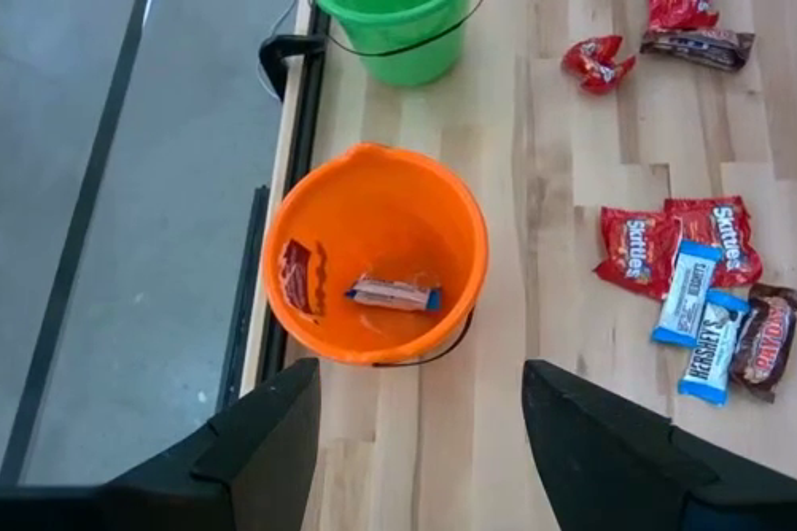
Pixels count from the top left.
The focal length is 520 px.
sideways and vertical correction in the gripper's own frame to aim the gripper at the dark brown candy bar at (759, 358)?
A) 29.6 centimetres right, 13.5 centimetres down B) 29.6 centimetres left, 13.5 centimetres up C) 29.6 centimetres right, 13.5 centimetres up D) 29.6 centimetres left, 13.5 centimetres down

A) 29.6 centimetres right, 13.5 centimetres down

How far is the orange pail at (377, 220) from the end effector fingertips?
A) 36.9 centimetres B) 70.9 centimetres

A) 36.9 centimetres

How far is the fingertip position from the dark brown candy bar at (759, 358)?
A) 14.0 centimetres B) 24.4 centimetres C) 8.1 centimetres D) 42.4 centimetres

D) 42.4 centimetres

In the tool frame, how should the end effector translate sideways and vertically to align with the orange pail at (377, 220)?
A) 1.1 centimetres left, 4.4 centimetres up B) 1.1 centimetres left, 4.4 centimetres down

B) 1.1 centimetres left, 4.4 centimetres down

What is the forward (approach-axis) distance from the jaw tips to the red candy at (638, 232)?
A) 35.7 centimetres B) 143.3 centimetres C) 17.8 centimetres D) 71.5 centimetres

A) 35.7 centimetres

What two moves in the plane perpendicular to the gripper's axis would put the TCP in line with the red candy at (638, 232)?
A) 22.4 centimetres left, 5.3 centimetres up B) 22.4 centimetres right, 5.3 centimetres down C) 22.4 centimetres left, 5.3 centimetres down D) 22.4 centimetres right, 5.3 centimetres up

B) 22.4 centimetres right, 5.3 centimetres down

